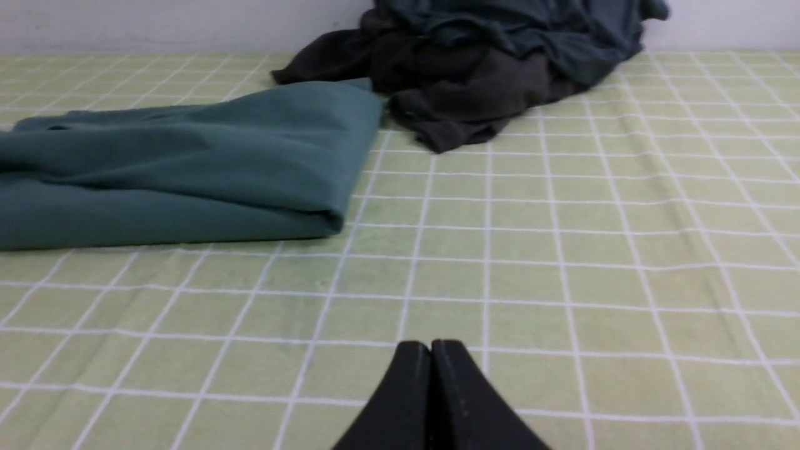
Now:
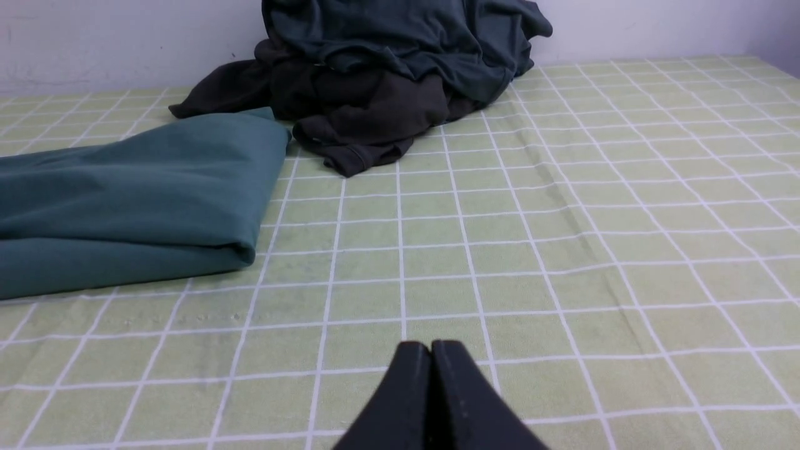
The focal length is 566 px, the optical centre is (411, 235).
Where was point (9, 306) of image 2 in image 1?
[115, 251]
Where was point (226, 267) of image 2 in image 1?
[315, 234]
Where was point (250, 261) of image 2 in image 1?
[338, 230]
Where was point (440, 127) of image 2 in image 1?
[537, 108]
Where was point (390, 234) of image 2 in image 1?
[478, 214]
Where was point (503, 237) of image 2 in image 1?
[597, 228]
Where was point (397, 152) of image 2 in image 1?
[491, 132]
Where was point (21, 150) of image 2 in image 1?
[133, 105]
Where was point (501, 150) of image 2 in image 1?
[601, 137]
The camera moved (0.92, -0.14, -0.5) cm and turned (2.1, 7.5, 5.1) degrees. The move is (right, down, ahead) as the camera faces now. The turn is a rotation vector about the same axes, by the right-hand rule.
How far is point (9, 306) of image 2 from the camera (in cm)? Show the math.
Match in image 1: (115, 251)
Lens distortion: small
Corrected for the turn = (115, 251) rotated by (-2.1, -7.5, -5.1) degrees = (16, 306)
Shift in x = 16 - 9 = 7 px, too small to triangulate
Estimated depth ≈ 37.3 cm
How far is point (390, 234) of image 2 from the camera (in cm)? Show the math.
Match in image 1: (478, 214)
Lens distortion: small
Corrected for the turn = (478, 214) rotated by (-2.1, -7.5, -5.1) degrees = (402, 232)
Shift in x = 402 - 390 = 12 px
Pixels from centre = 402 - 411 = -9 px
Depth = (focal length * move right - pixels from centre * move ahead) / shift = (566 * 0.92 - (-9) * (-0.5)) / 12 = (520.72 - 4.5) / 12 = 516.22 / 12 = 43.0 cm
